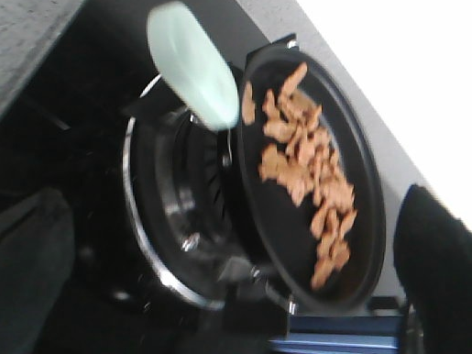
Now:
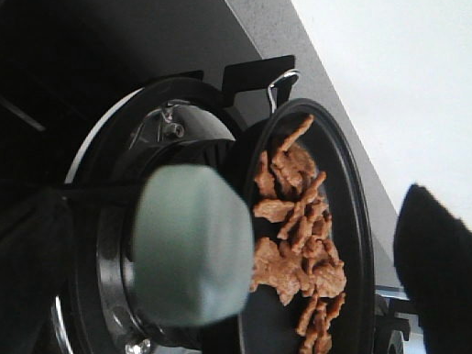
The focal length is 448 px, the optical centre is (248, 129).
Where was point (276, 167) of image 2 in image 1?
[281, 103]
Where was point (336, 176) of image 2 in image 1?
[337, 118]
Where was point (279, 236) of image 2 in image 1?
[286, 151]
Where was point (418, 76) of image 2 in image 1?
[434, 66]
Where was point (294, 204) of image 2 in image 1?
[296, 127]
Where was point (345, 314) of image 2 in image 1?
[360, 230]
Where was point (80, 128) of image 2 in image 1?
[138, 86]
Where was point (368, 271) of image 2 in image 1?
[379, 198]
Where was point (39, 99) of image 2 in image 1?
[110, 63]
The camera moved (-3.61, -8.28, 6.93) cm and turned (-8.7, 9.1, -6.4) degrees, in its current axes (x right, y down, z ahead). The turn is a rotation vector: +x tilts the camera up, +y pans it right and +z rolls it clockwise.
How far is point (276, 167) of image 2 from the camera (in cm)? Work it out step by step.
Match in image 1: (281, 103)
Lens distortion: small
Corrected for the turn = (281, 103) rotated by (8.7, -9.1, 6.4) degrees = (216, 34)
Shift in y = 34 − 167 = -133 px
Pixels from centre = 34 − 129 = -95 px
Depth = (focal length × move down − pixels from centre × move ahead) ÷ shift = (448 × (-8.28) − (-95) × 6.93) ÷ (-133) = (-3709.44 − (-658.35)) ÷ (-133) = -3051.09 ÷ (-133) = 22.9 cm
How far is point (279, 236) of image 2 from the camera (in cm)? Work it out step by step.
Match in image 1: (286, 151)
Lens distortion: small
Corrected for the turn = (286, 151) rotated by (8.7, -9.1, 6.4) degrees = (216, 83)
Shift in y = 83 − 236 = -153 px
Pixels from centre = 83 − 129 = -46 px
Depth = (focal length × move down − pixels from centre × move ahead) ÷ shift = (448 × (-8.28) − (-46) × 6.93) ÷ (-153) = (-3709.44 − (-318.78)) ÷ (-153) = -3390.66 ÷ (-153) = 22.2 cm
